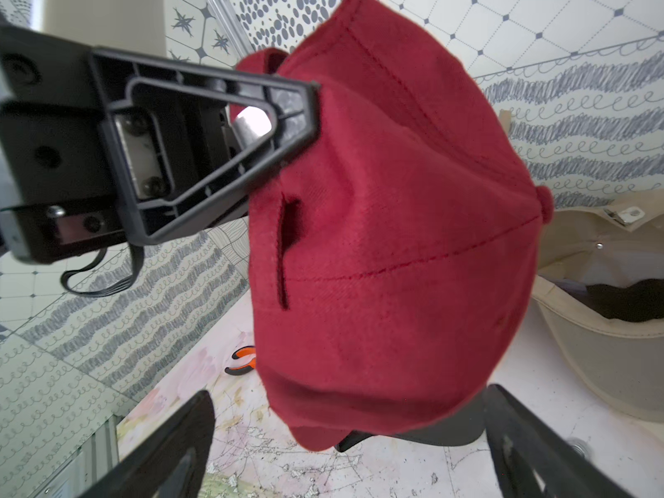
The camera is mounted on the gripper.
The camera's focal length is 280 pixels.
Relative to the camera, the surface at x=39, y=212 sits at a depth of 10 centimeters.
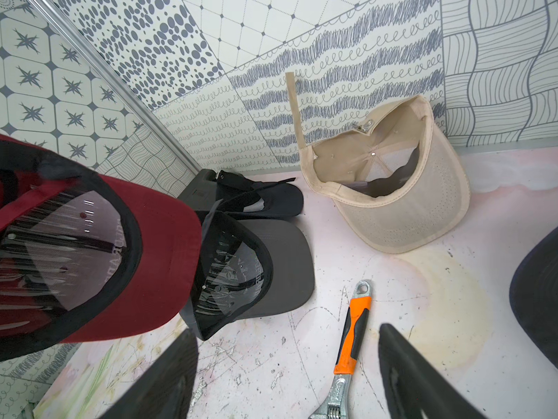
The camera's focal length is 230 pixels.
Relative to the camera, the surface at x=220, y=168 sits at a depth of 86 centimeters.
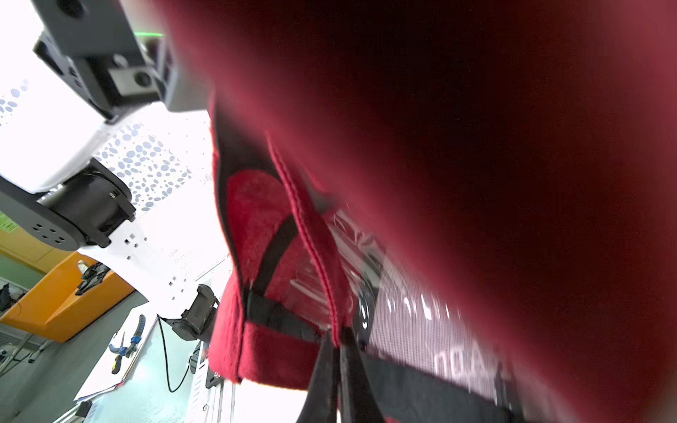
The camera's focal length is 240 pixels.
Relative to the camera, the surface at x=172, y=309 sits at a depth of 43 centimeters.
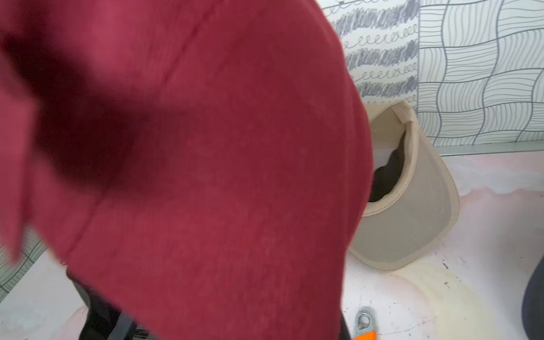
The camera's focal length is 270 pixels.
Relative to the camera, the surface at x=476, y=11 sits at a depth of 31 centimeters.
